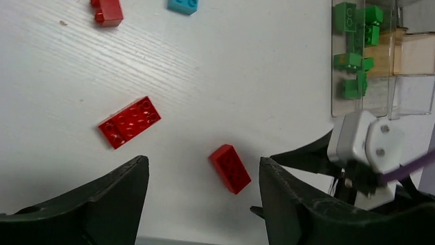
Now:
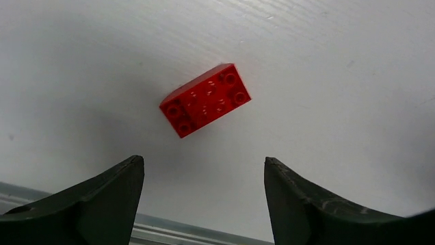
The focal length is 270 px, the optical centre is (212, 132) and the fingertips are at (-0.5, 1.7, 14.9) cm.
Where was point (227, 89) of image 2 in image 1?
[144, 111]
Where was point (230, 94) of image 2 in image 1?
[147, 115]
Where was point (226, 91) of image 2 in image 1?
[144, 113]
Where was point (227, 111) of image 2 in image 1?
[146, 127]
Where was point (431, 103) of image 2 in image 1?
[270, 120]
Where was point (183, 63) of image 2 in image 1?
[112, 98]
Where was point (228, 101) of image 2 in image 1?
[146, 120]
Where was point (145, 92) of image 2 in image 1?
[86, 119]
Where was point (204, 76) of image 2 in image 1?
[128, 105]
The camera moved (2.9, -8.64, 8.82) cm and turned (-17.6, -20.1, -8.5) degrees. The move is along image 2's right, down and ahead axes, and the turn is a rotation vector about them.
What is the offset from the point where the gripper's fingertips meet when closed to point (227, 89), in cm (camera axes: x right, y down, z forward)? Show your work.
In image 1: (144, 111)
Lens distortion: small
Corrected for the turn = (144, 111) rotated by (17.6, 20.1, 8.5) degrees = (250, 20)
Shift in y = 20 - 89 = -69 px
Pixels from centre = 20 - 132 = -112 px
Depth = (focal length × move down - pixels from centre × move ahead) / shift = (270 × (-8.64) - (-112) × 8.82) / (-69) = (-2332.8 - (-987.84)) / (-69) = -1344.96 / (-69) = 19.5 cm
Right of the camera = (x - centre x) × depth / focal length = (227 - 212) × 19.5 / 270 = 1.1 cm
Down from the camera = (y - centre y) × depth / focal length = (89 - 132) × 19.5 / 270 = -3.1 cm
Offset = (right, down, depth) - fingertips = (1.1, -3.1, 19.5) - (-0.5, 1.7, 14.9) = (1.6, -4.8, 4.6) cm
Would closing now pinch that exact spot? no
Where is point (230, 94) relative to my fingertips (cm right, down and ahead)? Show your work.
In image 1: (147, 115)
Lens distortion: small
Corrected for the turn = (147, 115) rotated by (17.6, 20.1, 8.5) degrees = (252, 25)
Shift in y = 25 - 94 = -69 px
Pixels from centre = 25 - 132 = -107 px
Depth = (focal length × move down - pixels from centre × move ahead) / shift = (270 × (-8.64) - (-107) × 8.82) / (-69) = (-2332.8 - (-943.74)) / (-69) = -1389.06 / (-69) = 20.1 cm
Right of the camera = (x - centre x) × depth / focal length = (230 - 212) × 20.1 / 270 = 1.3 cm
Down from the camera = (y - centre y) × depth / focal length = (94 - 132) × 20.1 / 270 = -2.8 cm
Offset = (right, down, depth) - fingertips = (1.3, -2.8, 20.1) - (-0.5, 1.7, 14.9) = (1.8, -4.5, 5.2) cm
Would closing now pinch that exact spot? no
